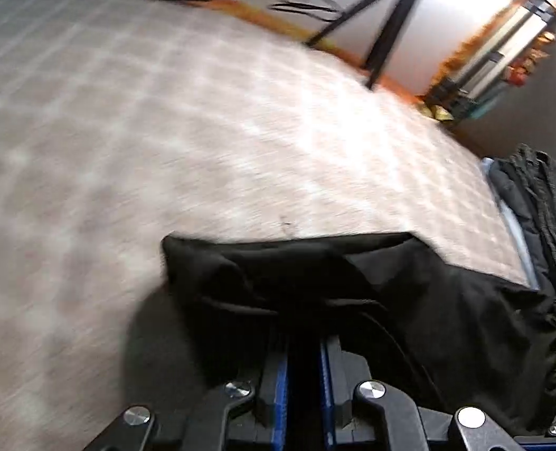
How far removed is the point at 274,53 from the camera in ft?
1.02

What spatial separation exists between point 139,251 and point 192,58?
0.18 metres

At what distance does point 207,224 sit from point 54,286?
8.5 cm

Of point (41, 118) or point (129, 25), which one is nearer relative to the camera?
point (41, 118)

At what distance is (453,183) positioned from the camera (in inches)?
14.19

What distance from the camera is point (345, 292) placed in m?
0.12

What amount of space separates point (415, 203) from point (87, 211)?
0.26 m

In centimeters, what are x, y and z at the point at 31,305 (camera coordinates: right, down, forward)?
(-10.6, 3.2, 10.6)

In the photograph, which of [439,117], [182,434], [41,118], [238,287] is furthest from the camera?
[439,117]

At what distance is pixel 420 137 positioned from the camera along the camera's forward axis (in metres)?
0.38

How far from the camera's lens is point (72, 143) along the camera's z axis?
15.4cm

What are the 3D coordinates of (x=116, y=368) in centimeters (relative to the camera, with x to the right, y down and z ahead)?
(-6.7, 5.7, 11.1)

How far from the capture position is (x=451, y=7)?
344mm

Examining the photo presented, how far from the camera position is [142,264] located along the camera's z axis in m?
0.14

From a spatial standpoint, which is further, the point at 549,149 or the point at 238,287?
the point at 549,149

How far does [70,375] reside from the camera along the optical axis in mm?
101

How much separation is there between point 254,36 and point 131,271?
0.29 meters

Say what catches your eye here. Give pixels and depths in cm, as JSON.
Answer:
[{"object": "tripod", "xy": [398, 19], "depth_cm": 31.0}, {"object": "shelf", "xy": [494, 61], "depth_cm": 35.7}]
